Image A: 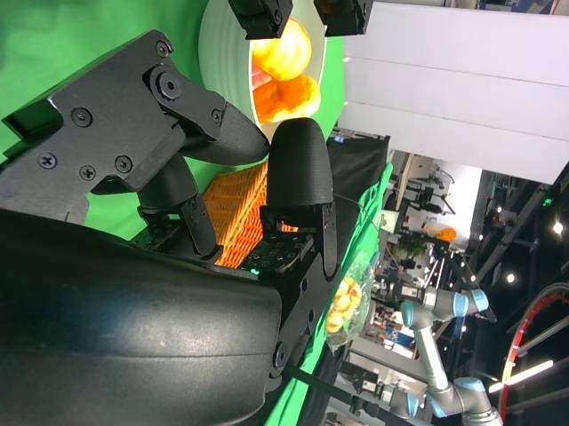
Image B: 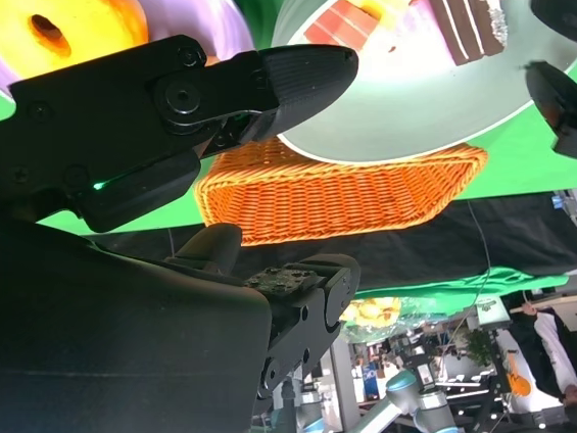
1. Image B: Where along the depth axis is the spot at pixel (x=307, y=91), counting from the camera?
3.8 inches
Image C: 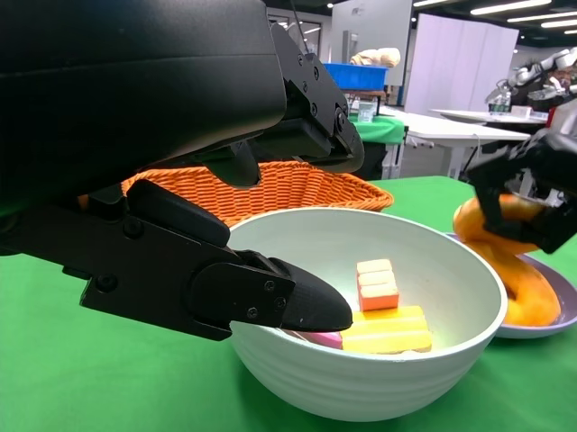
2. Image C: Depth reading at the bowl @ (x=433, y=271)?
12.2 inches
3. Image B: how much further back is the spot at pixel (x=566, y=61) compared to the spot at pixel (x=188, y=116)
7.4 inches
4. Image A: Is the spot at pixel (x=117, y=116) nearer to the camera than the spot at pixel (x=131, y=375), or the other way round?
The spot at pixel (x=131, y=375)
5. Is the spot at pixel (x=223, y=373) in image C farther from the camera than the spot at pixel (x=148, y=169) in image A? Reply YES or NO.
YES
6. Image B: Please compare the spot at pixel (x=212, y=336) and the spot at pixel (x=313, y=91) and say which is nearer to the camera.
The spot at pixel (x=212, y=336)
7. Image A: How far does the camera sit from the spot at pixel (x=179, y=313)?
3.0 inches
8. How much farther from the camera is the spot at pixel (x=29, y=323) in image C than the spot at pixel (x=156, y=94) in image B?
9.0 inches
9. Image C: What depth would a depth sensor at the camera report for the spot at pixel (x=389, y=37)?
54.0 inches
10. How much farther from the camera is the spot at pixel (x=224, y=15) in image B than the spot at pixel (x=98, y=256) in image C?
7.6 inches
